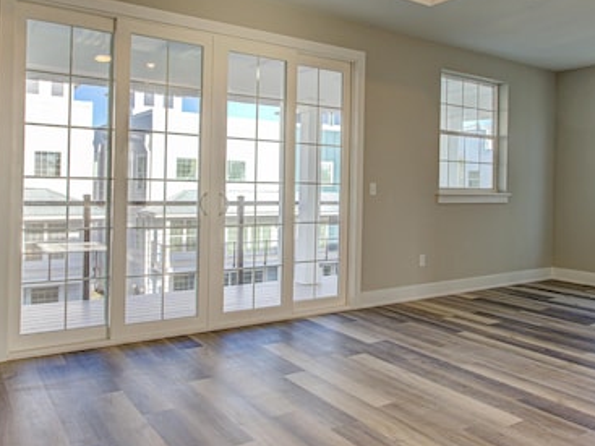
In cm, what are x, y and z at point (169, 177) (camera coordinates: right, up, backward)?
(-95, 34, -395)

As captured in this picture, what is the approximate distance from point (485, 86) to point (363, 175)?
229 cm

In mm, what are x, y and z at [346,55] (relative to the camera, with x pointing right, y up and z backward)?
(442, 1530, -4787)

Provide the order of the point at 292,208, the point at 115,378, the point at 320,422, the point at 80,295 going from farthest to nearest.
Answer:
the point at 292,208
the point at 80,295
the point at 115,378
the point at 320,422

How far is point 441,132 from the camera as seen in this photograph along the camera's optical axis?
5.73 m

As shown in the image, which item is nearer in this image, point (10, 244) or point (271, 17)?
point (10, 244)

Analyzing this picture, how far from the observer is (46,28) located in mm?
3418

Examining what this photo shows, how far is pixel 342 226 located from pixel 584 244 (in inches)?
140

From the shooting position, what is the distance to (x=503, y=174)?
20.9 ft

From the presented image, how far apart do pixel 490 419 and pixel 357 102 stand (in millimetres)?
3031

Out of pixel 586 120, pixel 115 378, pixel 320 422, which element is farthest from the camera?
pixel 586 120

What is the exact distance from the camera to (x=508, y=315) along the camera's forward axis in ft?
16.0

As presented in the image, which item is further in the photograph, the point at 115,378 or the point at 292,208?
the point at 292,208

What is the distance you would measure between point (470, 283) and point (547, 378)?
2755 mm

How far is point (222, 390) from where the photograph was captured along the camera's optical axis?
3012mm

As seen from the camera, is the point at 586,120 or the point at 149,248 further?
the point at 586,120

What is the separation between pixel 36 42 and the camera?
11.1 ft

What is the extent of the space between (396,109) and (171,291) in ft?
9.08

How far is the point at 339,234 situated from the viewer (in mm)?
4958

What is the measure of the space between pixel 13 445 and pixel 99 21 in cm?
264

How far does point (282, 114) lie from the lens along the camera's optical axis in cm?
448

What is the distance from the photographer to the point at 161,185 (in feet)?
12.8

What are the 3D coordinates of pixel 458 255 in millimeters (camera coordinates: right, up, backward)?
(1743, -340, -5875)
